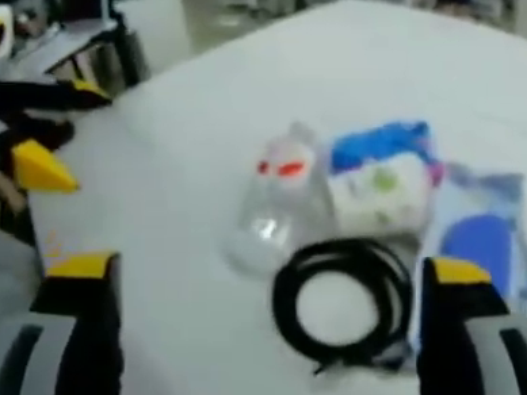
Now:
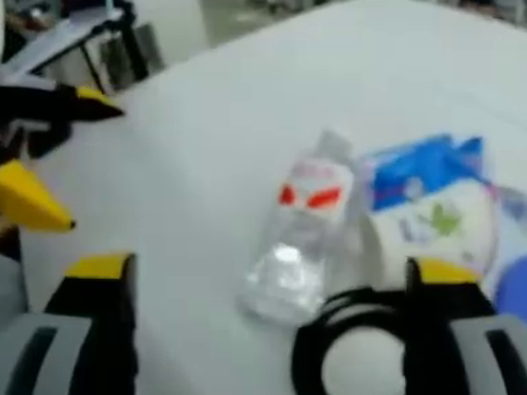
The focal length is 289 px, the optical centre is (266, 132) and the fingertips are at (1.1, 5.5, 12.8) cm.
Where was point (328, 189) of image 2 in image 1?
[294, 162]
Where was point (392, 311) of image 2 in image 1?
[350, 258]
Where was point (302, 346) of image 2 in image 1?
[280, 287]
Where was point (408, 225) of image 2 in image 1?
[355, 187]
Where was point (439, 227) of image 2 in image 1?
[379, 187]
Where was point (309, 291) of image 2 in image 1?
[282, 242]
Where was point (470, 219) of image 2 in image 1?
[405, 181]
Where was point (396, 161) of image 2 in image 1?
[351, 140]
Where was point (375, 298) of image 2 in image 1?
[336, 248]
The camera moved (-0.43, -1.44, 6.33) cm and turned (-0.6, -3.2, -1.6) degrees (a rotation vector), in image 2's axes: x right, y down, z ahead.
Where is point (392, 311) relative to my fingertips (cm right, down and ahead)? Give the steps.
In image 1: (350, 258)
Lens distortion: too large to triangulate
Depth by eye: about 15.1 cm
Right of the camera: about 8.4 cm
Down from the camera: about 11.9 cm
Offset = (right, down, depth) - fingertips = (8.4, 11.9, 15.1) - (1.1, 5.5, 12.8) = (7.3, 6.4, 2.3) cm
Would the fingertips close on that exact spot? no
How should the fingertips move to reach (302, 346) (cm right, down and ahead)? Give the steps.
In image 1: (280, 287)
Lens distortion: too large to triangulate
Depth by eye: about 14.6 cm
Right of the camera: about 2.3 cm
Down from the camera: about 13.8 cm
Offset = (right, down, depth) - fingertips = (2.3, 13.8, 14.6) - (1.1, 5.5, 12.8) = (1.2, 8.3, 1.8) cm
Would the fingertips close on that exact spot? no
